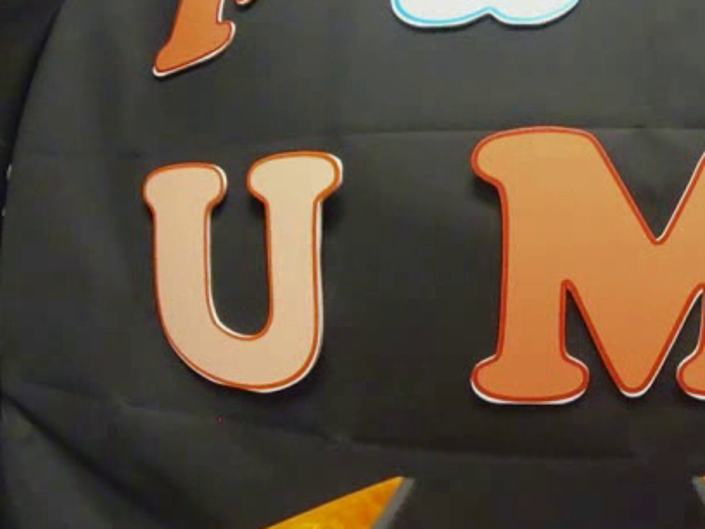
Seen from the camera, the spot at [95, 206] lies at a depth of 0.763 m.
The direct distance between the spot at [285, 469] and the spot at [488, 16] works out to 0.662 m.
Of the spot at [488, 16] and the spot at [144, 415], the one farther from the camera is the spot at [144, 415].
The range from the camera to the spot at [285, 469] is 0.660 m.
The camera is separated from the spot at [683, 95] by 0.465 m.
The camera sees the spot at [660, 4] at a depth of 0.473 m.
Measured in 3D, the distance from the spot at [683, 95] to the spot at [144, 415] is 0.822 m.
